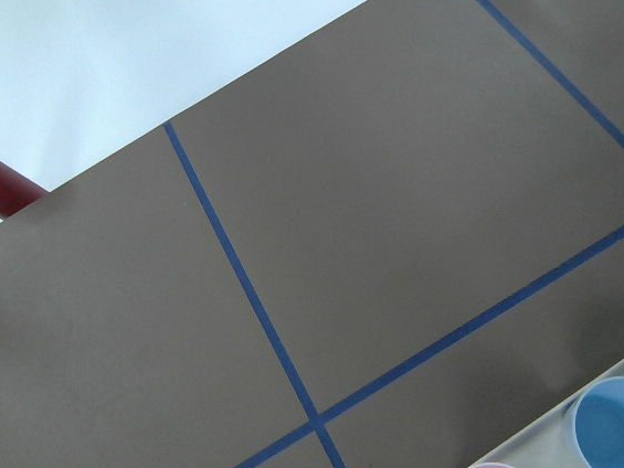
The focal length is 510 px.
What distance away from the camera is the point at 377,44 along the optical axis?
61.0 cm

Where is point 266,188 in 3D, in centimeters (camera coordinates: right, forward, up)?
(-5.0, 57.5, 5.1)

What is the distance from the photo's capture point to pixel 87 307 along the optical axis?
0.573 m

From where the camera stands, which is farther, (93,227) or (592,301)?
(93,227)

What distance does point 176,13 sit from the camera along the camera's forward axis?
2.781 feet

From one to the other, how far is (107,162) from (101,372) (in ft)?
0.831

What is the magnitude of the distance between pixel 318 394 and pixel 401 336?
95 millimetres

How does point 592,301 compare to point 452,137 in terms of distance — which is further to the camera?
point 452,137

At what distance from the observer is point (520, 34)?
572mm

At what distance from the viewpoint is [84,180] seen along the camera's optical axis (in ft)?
2.089

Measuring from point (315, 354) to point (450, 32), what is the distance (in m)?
0.397

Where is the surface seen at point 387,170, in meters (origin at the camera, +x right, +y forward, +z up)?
(0.081, 0.549, 0.068)

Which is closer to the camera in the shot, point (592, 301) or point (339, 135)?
point (592, 301)

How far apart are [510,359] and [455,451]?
95 mm

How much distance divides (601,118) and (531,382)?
0.278 meters

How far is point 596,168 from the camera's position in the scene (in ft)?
1.634

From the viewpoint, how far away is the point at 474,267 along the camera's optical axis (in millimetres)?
491

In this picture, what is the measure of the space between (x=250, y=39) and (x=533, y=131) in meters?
0.460

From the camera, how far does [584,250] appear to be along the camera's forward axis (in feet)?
1.551

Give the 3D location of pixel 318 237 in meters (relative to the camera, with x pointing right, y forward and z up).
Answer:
(0.007, 0.540, -0.004)

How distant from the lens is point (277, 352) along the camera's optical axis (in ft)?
1.657

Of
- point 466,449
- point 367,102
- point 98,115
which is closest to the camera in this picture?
point 466,449

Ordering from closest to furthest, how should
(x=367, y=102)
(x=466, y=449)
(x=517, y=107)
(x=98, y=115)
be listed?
1. (x=466, y=449)
2. (x=517, y=107)
3. (x=367, y=102)
4. (x=98, y=115)
